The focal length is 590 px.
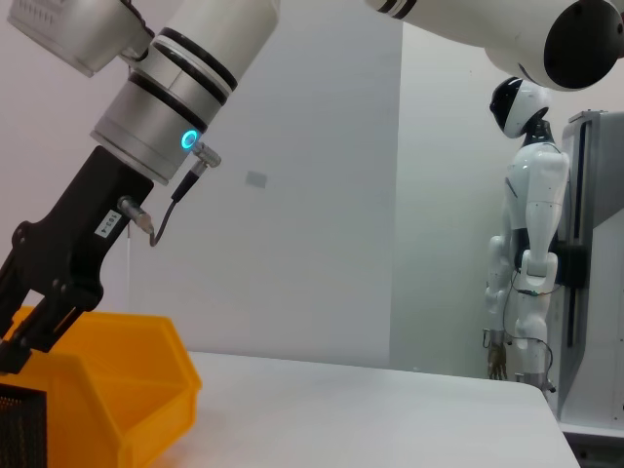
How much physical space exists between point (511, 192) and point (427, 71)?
2.427ft

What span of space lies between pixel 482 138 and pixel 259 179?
1836 mm

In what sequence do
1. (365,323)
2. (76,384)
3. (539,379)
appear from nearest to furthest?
1. (76,384)
2. (365,323)
3. (539,379)

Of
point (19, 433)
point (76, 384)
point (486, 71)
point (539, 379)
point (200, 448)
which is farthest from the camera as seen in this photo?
point (486, 71)

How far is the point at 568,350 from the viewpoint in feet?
6.528

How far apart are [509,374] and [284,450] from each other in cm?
205.2

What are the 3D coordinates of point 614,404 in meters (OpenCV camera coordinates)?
(0.991, 0.539, 1.921)

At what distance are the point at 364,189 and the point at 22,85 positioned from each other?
0.464 m

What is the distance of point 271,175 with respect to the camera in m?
0.859

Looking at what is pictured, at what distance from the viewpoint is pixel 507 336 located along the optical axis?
7.804 ft

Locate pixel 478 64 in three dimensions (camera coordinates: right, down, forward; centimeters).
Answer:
(71.8, -71.4, 248.8)

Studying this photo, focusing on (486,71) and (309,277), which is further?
(486,71)

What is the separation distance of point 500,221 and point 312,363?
6.048 feet

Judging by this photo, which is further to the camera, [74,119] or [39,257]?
[74,119]

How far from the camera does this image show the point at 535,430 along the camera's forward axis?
24.43 inches

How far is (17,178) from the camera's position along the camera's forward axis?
762 millimetres

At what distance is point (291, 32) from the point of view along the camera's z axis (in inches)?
33.14

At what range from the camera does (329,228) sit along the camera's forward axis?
2.786 feet

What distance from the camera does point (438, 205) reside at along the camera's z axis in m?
2.529

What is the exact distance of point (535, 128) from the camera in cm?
204.5

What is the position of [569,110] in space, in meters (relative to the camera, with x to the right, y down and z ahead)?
(1.078, -0.513, 2.445)

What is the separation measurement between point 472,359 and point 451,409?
1965mm

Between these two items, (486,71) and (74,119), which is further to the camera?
(486,71)
